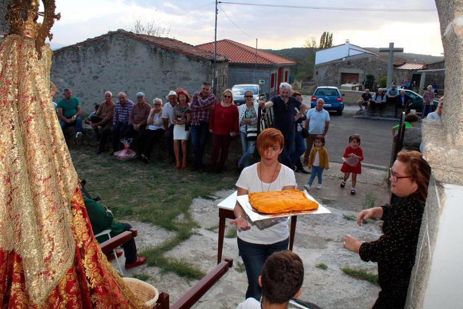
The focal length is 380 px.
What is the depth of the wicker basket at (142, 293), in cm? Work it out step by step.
Endpoints: (122, 277), (152, 308)
Actual size ≈ 30.7 cm
Apparent size = √((152 - 122)² + (308 - 277)²) = 43 px
Distance = focal length · actual size / apparent size = 380 · 30.7 / 43 = 271.3 cm
